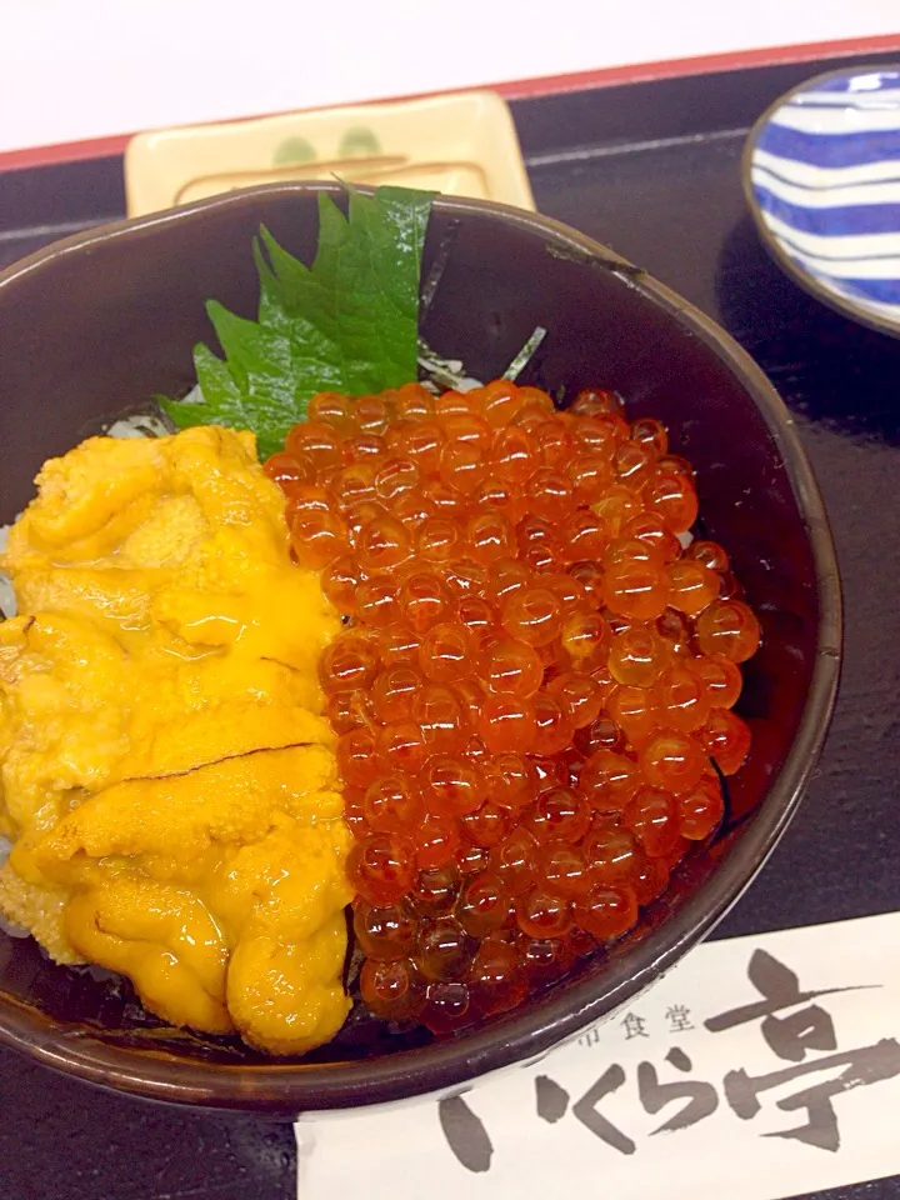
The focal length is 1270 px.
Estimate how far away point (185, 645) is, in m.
0.20
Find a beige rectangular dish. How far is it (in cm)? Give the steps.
Pixel: (339, 151)
Edge pixels: (125, 163), (515, 140)
Apparent span = √((515 - 125)² + (163 - 140)²) = 391 px
True span ≈ 8.6 cm
Depth = focal length · true span / apparent span = 1270 · 8.6 / 391 = 27.9 cm
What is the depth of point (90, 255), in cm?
22.2
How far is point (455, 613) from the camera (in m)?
0.20
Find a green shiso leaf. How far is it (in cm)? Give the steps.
Pixel: (318, 320)
Edge pixels: (180, 428), (430, 208)
Apparent span = √((430 - 180)² + (428 - 208)²) = 333 px
True span ≈ 6.1 cm
Depth = focal length · true span / apparent span = 1270 · 6.1 / 333 = 23.3 cm
